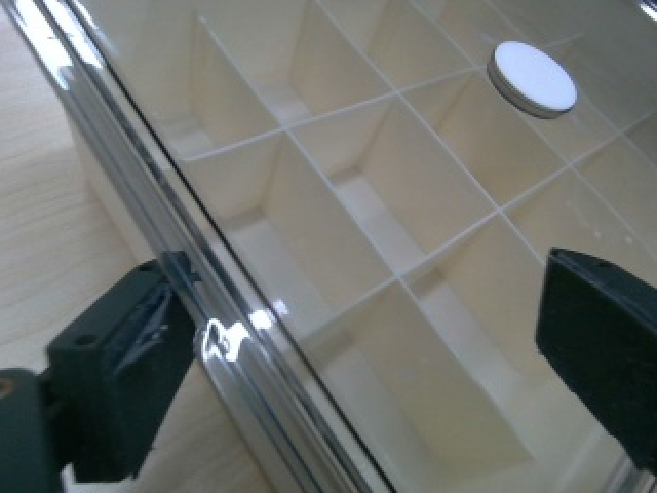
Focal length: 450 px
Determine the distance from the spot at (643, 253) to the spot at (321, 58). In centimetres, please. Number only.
16.5

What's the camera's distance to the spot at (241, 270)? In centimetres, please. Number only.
8.3

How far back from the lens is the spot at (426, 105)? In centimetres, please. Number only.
20.9

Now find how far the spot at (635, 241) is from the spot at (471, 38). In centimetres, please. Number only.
15.0

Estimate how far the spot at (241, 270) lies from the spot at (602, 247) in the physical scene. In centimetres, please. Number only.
18.2

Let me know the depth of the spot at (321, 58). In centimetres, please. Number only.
20.5

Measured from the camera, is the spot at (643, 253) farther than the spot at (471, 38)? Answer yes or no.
no

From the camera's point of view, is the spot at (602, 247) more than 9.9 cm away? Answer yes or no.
yes

